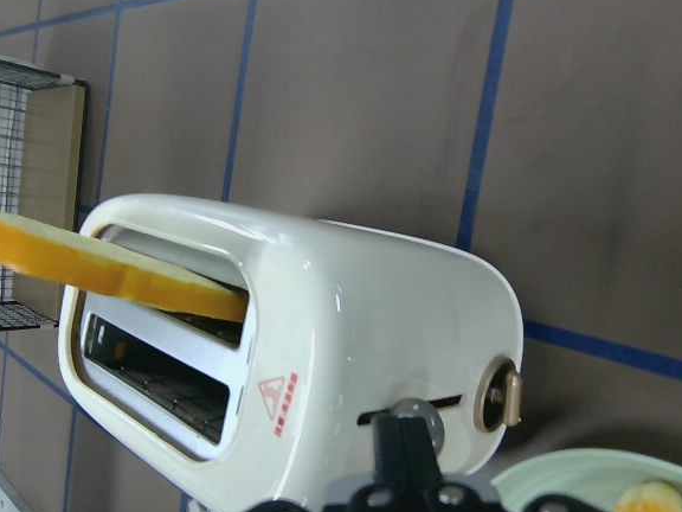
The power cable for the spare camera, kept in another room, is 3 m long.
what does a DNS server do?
It translates domain names into IP addresses.
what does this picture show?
A wrist or gripper camera view of a white toaster with a bread-like slice poking out of one of its slots.
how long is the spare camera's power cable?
3 m
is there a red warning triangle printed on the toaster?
Yes, there's a red triangle symbol printed on its top.
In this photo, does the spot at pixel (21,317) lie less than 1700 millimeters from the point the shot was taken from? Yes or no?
yes
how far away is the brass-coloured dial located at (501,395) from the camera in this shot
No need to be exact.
Depth: 269 millimeters.
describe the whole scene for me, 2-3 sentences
A white two-slot toaster sits on a brown surface marked with a grid of blue lines, with a bread-like slice with an orange edge sticking out of one slot. A pale green dish with something yellow on it is at the bottom right, and part of a wire-mesh basket or rack shows at the left edge. Dark gripper parts are visible at the bottom of the frame.
